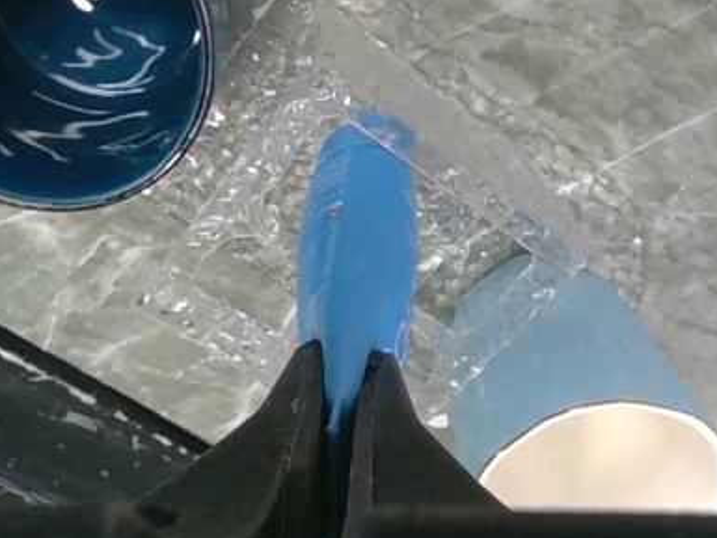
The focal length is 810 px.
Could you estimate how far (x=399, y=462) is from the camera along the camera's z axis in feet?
0.29

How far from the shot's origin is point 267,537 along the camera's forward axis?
0.07 meters

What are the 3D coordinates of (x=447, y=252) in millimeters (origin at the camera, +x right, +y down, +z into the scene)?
(37, -7, 330)

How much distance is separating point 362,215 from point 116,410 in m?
0.23

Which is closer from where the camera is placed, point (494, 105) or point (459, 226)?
point (494, 105)

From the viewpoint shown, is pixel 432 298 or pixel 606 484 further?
pixel 432 298

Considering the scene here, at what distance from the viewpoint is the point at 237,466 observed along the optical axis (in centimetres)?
8.9

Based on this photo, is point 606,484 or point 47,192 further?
point 606,484

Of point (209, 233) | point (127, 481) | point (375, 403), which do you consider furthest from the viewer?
point (127, 481)

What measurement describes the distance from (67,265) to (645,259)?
0.783ft

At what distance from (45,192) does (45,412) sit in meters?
0.17

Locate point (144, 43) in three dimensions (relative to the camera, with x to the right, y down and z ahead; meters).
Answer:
(-0.072, -0.076, 0.273)

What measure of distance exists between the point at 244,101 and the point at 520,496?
0.571 feet

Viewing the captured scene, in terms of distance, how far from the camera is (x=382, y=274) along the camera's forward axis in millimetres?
161

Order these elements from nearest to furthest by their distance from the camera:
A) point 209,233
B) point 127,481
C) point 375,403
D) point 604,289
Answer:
point 375,403
point 604,289
point 209,233
point 127,481

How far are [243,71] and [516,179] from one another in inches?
4.35

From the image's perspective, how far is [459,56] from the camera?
11.58 inches

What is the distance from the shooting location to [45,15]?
26.9 centimetres

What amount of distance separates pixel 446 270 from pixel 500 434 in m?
0.11

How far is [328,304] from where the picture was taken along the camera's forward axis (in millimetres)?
148

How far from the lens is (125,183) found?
218 mm

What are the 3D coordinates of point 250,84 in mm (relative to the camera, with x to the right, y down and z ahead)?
(-39, -67, 295)

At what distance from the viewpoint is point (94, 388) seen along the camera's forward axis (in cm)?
36.0
